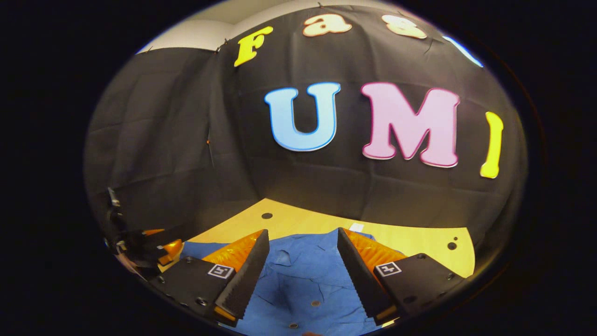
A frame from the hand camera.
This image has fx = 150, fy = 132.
Question: How far is the surface at 321,115 away from the surface at 322,218?
Answer: Approx. 49.9cm

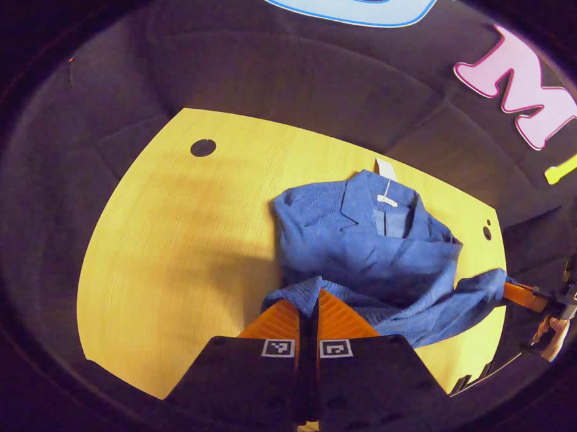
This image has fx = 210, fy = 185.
Question: How far is the surface at 350,165 away from the surface at 408,240?
Answer: Approx. 23.8cm

